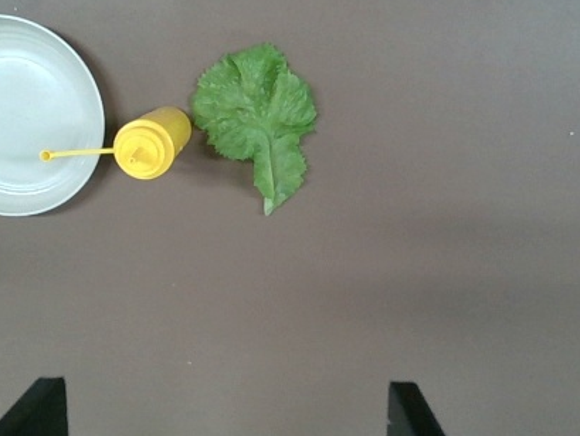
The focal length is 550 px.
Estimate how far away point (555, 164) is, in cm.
58.5
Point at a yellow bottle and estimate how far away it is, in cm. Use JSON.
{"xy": [149, 141], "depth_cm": 41.9}
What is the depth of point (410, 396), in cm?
13.6
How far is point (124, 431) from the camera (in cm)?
65.3
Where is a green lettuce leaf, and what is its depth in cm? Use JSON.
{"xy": [254, 107], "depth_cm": 55.3}
